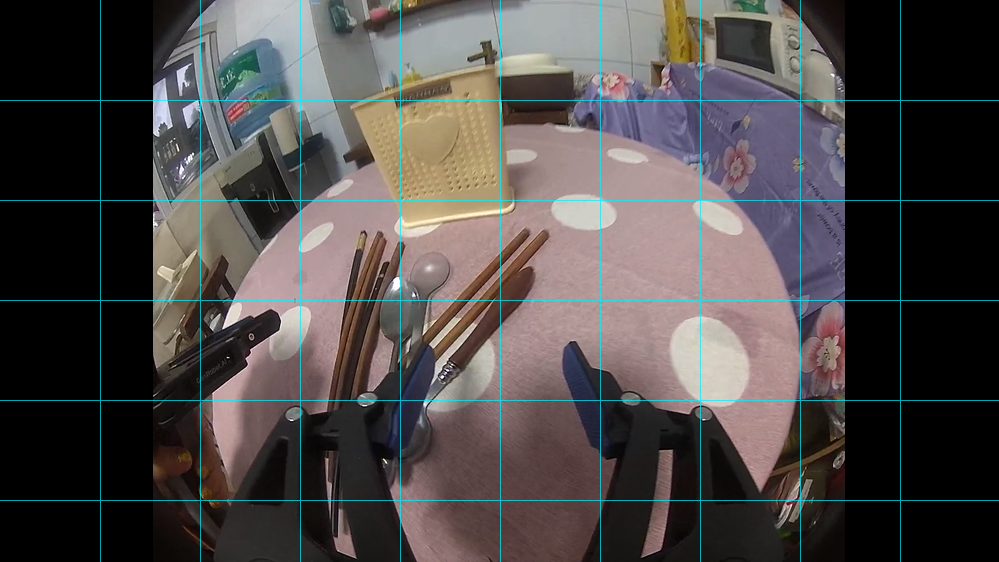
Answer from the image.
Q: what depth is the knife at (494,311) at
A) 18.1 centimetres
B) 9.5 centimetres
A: A) 18.1 centimetres
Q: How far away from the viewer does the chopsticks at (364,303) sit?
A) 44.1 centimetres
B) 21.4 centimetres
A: B) 21.4 centimetres
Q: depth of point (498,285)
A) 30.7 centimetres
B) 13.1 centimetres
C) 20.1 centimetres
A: C) 20.1 centimetres
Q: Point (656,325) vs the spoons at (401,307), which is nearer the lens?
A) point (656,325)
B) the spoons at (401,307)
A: A) point (656,325)
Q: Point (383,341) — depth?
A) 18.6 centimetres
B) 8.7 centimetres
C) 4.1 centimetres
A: A) 18.6 centimetres
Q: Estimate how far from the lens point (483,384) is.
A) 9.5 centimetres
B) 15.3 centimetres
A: B) 15.3 centimetres
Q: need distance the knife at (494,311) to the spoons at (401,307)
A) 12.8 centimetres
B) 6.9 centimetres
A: B) 6.9 centimetres
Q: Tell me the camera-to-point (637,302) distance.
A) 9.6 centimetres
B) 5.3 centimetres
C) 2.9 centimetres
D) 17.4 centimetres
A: D) 17.4 centimetres
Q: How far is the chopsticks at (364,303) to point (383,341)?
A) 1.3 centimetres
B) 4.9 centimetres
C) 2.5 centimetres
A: B) 4.9 centimetres
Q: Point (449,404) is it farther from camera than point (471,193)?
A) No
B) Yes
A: A) No
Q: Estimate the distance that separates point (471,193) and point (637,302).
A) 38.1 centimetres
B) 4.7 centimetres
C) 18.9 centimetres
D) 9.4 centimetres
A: C) 18.9 centimetres
